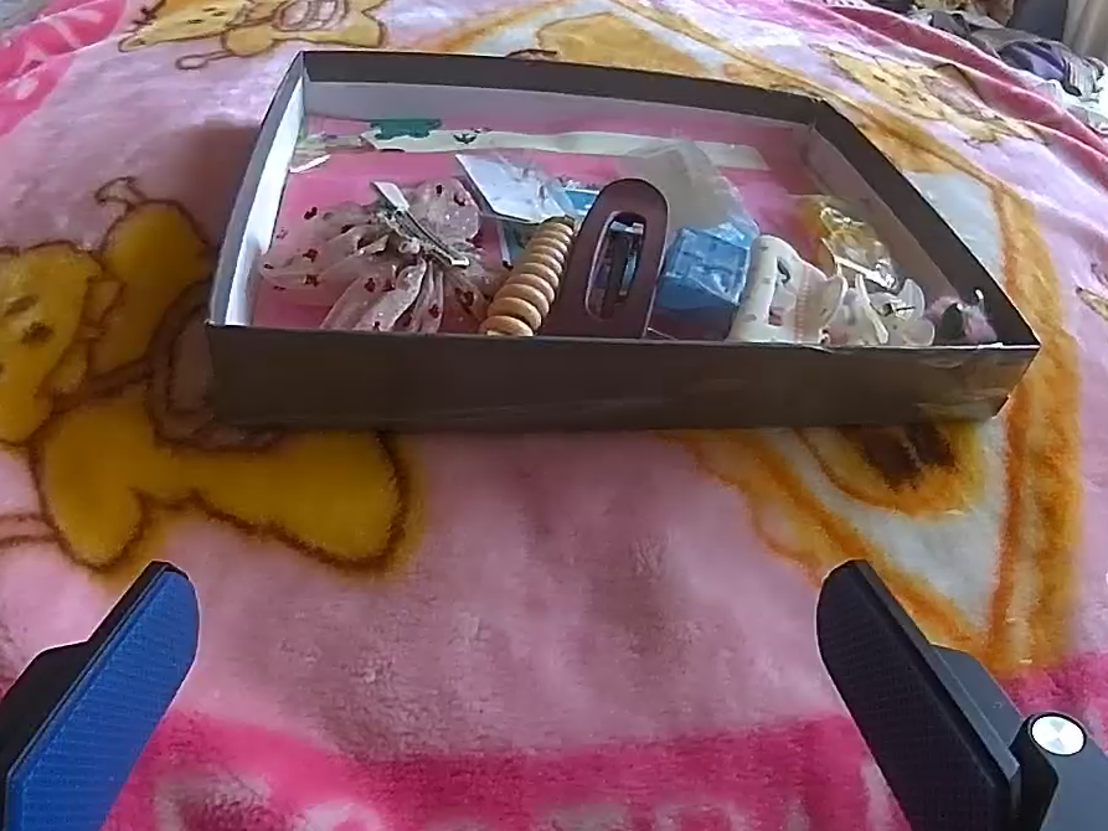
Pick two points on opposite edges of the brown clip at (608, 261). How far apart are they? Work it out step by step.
Physical size ≈ 3.3 cm
Edges: (571, 248), (658, 278)
Size in the image = √((658 − 571)² + (278 − 248)²) = 92 px
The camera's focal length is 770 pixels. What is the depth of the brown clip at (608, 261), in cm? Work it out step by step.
Depth = focal length × physical size / size in the image = 770 × 3.3 / 92 = 27.6 cm
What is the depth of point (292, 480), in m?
0.218
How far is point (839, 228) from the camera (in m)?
0.329
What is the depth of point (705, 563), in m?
0.216
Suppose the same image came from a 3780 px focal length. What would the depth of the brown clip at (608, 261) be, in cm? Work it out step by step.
Depth = focal length × physical size / size in the image = 3780 × 3.3 / 92 = 135.6 cm
